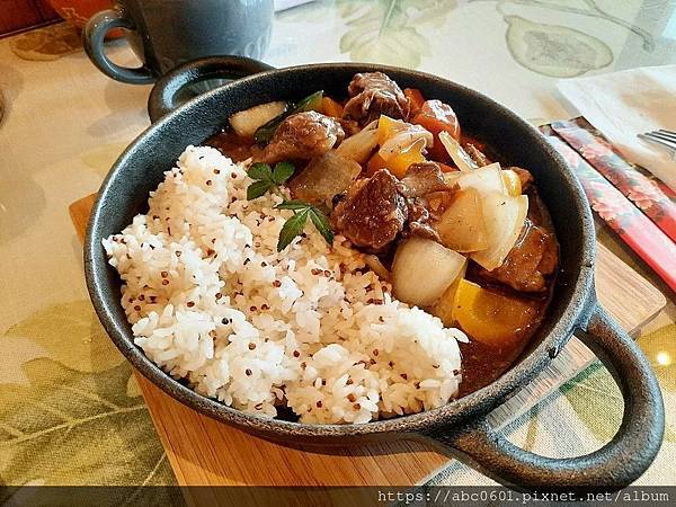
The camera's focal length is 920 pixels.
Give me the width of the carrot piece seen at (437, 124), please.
approximately 2.0cm

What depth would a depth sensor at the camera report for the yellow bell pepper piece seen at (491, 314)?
approximately 35.9cm

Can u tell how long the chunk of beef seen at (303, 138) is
approximately 3.5cm

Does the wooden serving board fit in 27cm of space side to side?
yes

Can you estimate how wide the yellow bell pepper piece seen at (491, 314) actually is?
approximately 2.0cm

